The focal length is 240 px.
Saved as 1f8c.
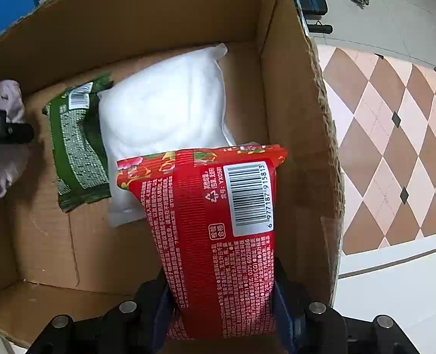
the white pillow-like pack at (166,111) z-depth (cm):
15.0
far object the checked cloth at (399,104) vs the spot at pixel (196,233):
checked cloth at (399,104)
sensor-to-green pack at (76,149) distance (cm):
16.9
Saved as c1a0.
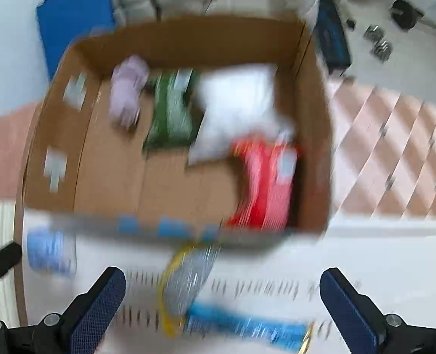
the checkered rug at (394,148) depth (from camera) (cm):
30.7
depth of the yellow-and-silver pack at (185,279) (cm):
27.4
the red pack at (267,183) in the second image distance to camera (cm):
26.1
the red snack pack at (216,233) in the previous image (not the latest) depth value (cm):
8.0
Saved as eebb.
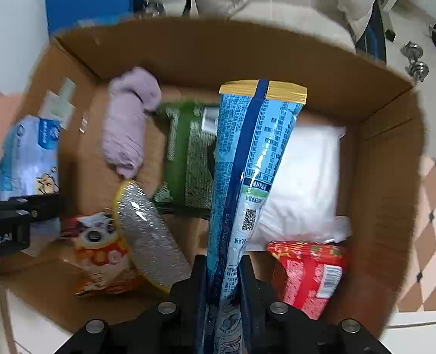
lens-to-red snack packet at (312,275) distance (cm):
17.8
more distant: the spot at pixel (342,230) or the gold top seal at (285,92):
spot at pixel (342,230)
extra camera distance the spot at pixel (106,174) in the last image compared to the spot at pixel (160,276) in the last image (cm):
5.0
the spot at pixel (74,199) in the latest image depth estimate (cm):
25.0
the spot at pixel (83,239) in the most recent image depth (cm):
19.2
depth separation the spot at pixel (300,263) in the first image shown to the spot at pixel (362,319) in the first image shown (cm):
6.8
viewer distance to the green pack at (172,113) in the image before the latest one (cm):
29.2
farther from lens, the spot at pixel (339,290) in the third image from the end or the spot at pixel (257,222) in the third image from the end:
spot at pixel (339,290) in the third image from the end
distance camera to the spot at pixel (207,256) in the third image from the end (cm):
8.1
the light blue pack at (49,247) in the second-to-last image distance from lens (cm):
28.8
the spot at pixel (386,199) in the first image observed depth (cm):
20.6
